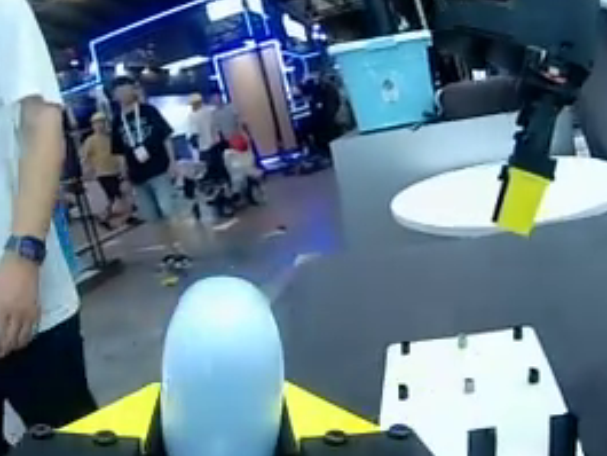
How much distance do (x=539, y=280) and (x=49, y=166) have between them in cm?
71.4

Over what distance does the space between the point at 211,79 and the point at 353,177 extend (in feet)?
15.63

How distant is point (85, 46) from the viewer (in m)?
6.06

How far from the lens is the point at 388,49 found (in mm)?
1552

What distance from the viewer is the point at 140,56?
5911mm

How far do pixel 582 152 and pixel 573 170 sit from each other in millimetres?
320

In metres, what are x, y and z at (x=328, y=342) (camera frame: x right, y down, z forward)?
(0.032, 0.133, 0.555)

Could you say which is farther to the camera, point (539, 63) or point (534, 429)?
point (534, 429)

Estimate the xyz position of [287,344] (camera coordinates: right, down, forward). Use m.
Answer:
(-0.017, 0.139, 0.565)

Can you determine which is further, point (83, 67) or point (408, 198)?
point (83, 67)

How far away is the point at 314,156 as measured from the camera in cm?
561.0

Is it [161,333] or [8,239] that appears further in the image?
[161,333]

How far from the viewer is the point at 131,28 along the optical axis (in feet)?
19.07

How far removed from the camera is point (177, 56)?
5847 millimetres

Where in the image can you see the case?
[221,392]

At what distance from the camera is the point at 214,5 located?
5.67 metres

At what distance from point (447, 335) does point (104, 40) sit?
667.4cm

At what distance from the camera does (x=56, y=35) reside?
235.47 inches
